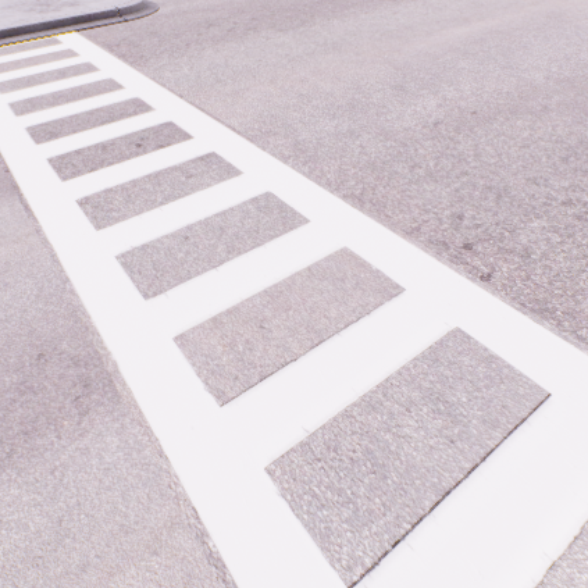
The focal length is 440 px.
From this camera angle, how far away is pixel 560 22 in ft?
31.6

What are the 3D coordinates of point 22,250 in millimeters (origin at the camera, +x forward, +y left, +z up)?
(4783, 2824, 462)

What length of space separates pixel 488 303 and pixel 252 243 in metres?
2.33

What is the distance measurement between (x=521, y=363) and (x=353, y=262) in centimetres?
171

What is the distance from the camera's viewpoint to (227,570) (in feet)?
8.19

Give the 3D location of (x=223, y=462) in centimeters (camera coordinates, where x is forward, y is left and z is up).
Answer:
(294, 45, -108)

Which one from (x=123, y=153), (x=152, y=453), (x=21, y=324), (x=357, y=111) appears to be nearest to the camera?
(x=152, y=453)

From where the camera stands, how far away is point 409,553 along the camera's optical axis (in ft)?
8.09

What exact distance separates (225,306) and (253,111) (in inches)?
171

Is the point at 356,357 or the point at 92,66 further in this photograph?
the point at 92,66

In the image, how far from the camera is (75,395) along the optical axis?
3.41 meters

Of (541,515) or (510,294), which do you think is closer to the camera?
(541,515)

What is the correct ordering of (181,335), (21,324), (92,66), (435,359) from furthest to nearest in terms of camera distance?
1. (92,66)
2. (21,324)
3. (181,335)
4. (435,359)

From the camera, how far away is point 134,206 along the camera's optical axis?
17.3 ft

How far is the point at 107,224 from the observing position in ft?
16.5

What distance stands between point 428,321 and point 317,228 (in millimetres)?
1638

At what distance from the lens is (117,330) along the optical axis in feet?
12.7

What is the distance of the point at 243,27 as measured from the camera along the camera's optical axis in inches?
432

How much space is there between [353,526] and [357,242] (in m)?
2.66

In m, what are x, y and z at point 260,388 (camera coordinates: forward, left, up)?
(3.32, 0.24, -0.69)

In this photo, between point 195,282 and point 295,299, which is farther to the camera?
point 195,282

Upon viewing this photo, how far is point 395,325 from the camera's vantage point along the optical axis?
3.64 meters

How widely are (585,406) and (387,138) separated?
4.33m
